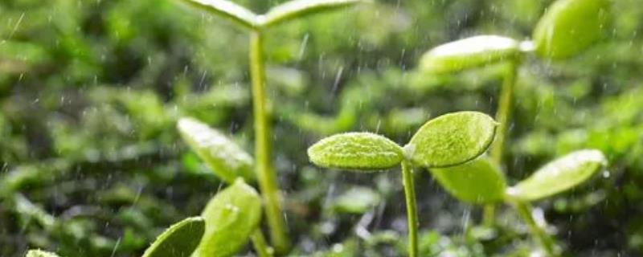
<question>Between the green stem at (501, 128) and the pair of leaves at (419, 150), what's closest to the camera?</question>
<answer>The pair of leaves</answer>
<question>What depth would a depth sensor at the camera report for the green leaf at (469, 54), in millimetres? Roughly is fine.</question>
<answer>403 millimeters</answer>
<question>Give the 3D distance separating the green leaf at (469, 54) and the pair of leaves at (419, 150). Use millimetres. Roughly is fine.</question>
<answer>80 millimeters</answer>
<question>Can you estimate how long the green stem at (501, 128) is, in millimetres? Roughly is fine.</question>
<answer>54 millimeters</answer>
